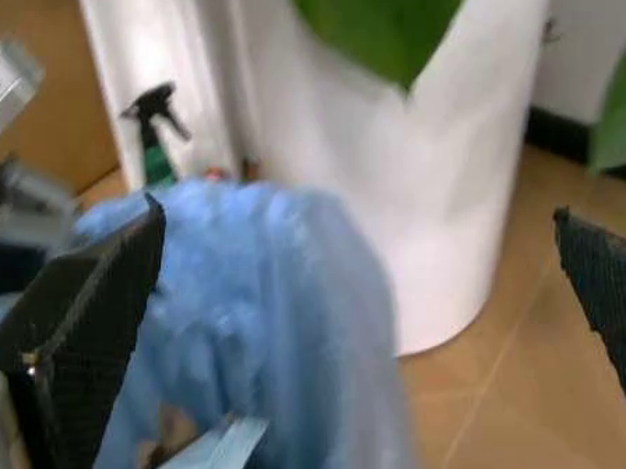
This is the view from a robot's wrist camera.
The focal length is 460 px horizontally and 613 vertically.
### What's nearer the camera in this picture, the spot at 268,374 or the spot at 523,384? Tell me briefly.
Closer: the spot at 268,374

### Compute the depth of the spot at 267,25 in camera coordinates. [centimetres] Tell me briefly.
Depth: 44.0 centimetres.

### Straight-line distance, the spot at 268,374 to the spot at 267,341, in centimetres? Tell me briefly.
Estimated: 1.6 centimetres.

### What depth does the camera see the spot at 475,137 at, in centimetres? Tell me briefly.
46.6 centimetres.

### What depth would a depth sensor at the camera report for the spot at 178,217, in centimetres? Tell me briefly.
27.5 centimetres, roughly.

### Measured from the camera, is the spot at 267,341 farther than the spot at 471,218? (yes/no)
no

